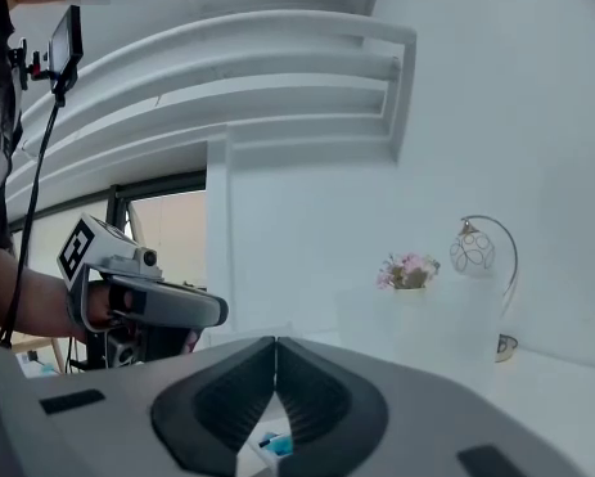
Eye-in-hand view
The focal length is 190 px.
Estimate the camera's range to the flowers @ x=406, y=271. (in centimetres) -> 39.3
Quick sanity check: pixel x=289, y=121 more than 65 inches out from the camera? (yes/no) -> No
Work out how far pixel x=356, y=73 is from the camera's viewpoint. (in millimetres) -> 830
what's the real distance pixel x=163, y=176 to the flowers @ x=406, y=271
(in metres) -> 1.503
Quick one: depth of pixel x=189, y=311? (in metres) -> 0.136
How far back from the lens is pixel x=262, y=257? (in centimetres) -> 89.8
